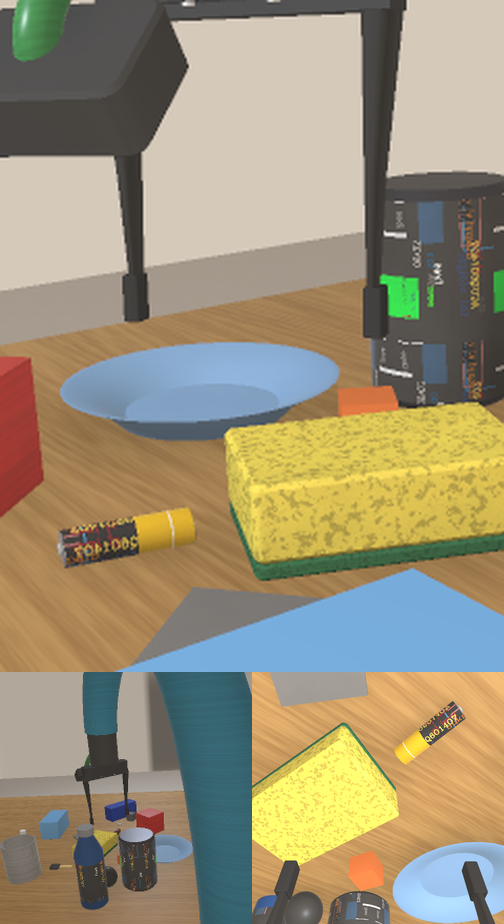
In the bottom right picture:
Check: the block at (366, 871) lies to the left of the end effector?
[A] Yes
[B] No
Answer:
A
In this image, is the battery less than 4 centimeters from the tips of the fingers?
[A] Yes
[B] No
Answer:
B
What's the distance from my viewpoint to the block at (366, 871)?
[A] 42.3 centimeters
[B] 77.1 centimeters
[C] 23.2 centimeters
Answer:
C
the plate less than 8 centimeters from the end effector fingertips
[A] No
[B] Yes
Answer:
A
